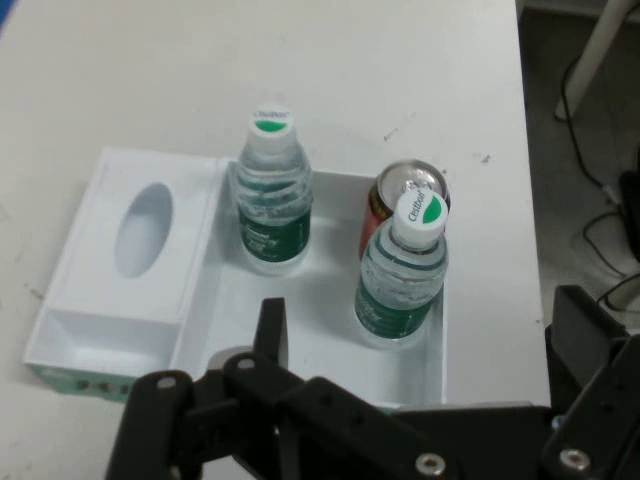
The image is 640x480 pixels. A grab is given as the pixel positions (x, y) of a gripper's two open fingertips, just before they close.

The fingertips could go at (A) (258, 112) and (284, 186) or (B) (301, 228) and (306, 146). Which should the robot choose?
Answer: A

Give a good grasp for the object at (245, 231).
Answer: [[222, 140], [312, 170]]

